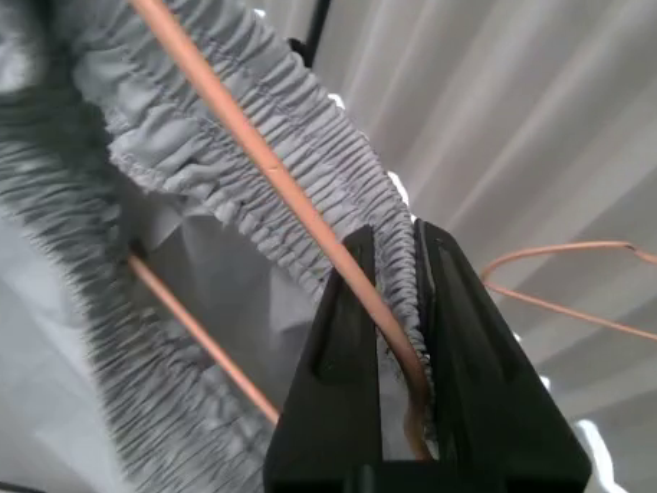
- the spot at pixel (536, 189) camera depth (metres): 1.109
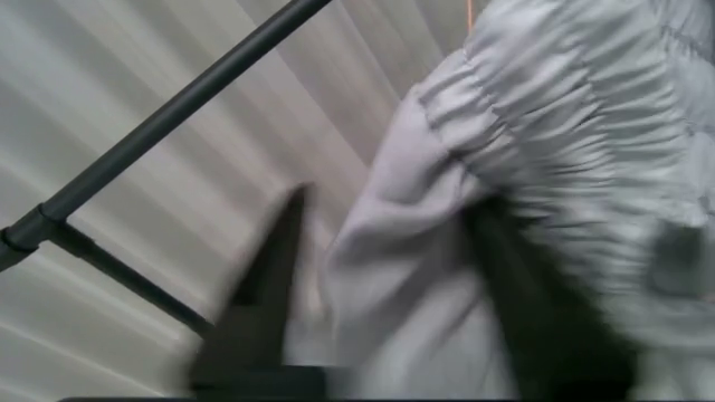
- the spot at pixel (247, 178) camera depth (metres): 1.038
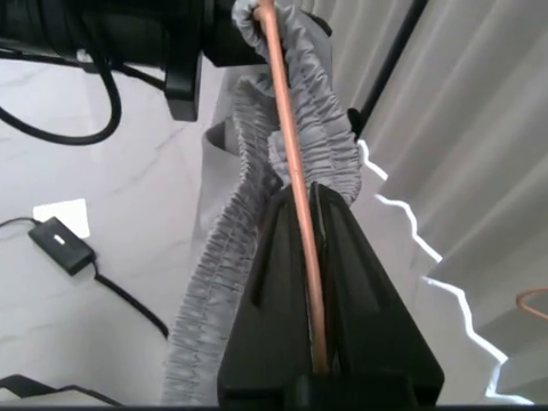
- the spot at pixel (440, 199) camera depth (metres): 1.375
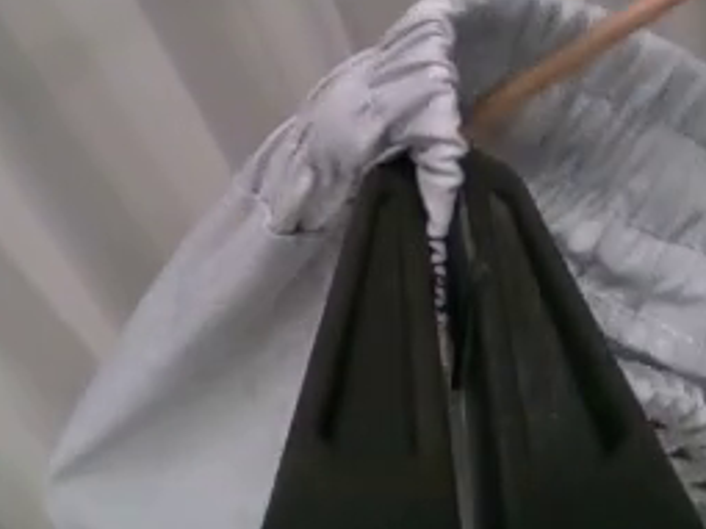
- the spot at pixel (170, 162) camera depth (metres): 1.112
